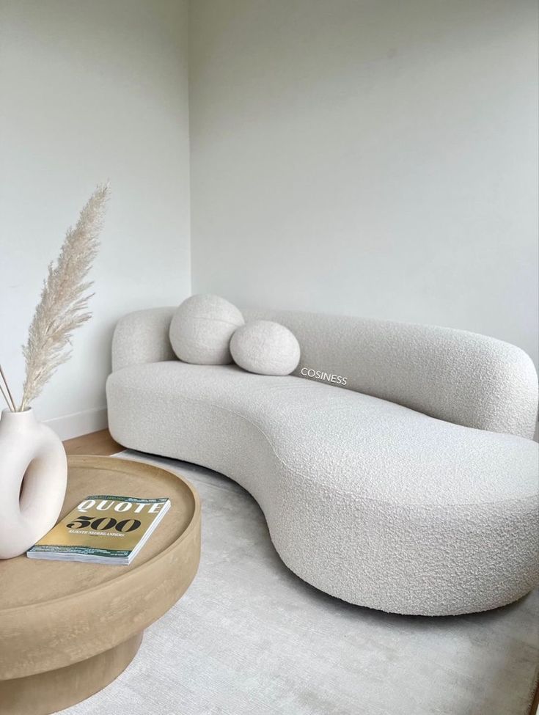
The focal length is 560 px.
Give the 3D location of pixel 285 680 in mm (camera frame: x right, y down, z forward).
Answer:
(37, 732, 1277)

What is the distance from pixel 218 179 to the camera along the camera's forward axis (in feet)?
11.5

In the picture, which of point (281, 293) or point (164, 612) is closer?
point (164, 612)

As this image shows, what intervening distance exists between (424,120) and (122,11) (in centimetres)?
178

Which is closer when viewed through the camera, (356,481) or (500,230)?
(356,481)

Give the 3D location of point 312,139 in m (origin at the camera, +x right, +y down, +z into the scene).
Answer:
(0.23, -1.18, 3.04)

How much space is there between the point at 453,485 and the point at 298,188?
2.12 meters

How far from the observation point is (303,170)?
3098 mm

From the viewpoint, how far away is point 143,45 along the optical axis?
323cm

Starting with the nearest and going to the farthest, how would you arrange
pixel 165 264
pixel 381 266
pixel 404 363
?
pixel 404 363
pixel 381 266
pixel 165 264

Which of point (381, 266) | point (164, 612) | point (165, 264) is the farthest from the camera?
point (165, 264)

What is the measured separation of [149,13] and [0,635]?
11.1 feet

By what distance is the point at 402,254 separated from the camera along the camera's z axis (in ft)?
9.04

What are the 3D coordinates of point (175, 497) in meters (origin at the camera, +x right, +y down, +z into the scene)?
(-0.23, 0.35, 1.40)

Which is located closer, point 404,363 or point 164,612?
point 164,612

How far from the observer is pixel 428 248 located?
2.66 meters

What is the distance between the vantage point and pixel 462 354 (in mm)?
2121

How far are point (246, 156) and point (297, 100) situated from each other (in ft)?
1.44

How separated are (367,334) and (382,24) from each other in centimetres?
152

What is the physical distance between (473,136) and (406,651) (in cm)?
210

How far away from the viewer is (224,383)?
8.15 feet

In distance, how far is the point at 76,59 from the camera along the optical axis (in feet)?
9.37

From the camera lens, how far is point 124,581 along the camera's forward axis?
1014mm
